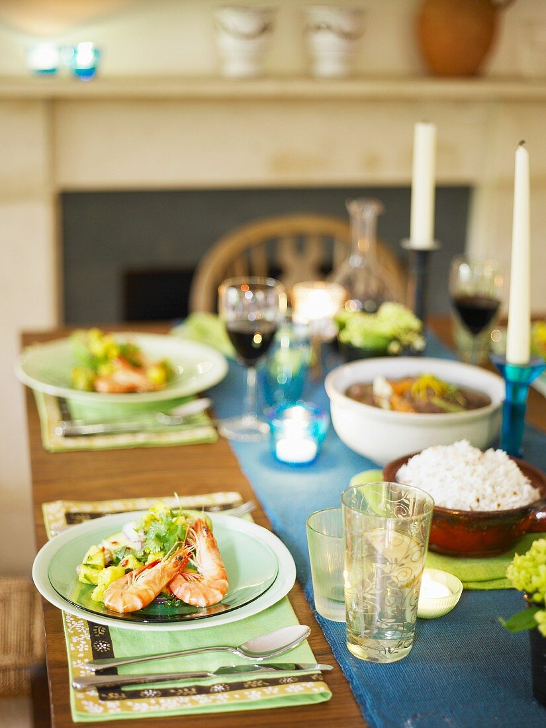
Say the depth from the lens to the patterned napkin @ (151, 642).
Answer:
124.8 centimeters or so.
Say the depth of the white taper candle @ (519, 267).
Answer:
160.8 centimeters or so.
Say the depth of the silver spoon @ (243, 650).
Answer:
122.5 centimeters or so.
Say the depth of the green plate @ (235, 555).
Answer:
138.5 centimeters or so.
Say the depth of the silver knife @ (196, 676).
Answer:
119.7 centimeters or so.
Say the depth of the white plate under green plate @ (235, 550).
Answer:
139.7 centimeters or so.
